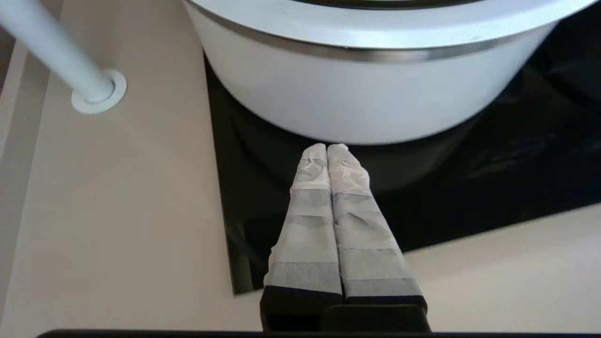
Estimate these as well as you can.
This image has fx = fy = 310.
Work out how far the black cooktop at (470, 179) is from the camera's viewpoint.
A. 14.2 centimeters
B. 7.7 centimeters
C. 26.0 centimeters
C.

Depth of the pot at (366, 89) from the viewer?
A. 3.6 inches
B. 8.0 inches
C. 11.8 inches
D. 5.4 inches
B.

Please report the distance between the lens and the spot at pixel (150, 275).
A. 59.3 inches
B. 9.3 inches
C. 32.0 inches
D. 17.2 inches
B.

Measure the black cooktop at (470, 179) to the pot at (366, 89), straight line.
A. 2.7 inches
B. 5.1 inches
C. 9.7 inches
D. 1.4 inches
B.

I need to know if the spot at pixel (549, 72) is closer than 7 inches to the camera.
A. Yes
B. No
B.

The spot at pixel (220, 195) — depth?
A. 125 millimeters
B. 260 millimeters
B.

